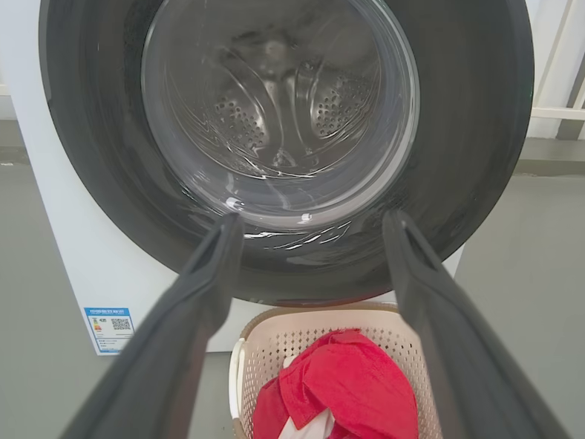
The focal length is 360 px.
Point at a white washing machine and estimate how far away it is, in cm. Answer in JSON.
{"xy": [314, 27], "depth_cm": 43.3}
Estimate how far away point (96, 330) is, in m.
0.610
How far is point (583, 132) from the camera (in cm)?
169.1
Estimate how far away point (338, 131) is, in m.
0.500
